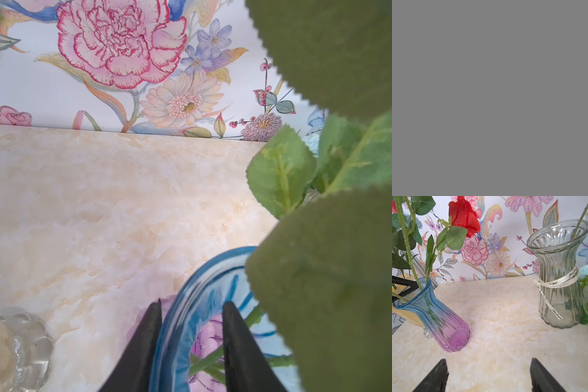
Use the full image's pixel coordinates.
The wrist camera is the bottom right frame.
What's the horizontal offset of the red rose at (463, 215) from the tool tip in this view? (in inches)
left: 2.0
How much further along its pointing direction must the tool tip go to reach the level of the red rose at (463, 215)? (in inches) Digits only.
8.5
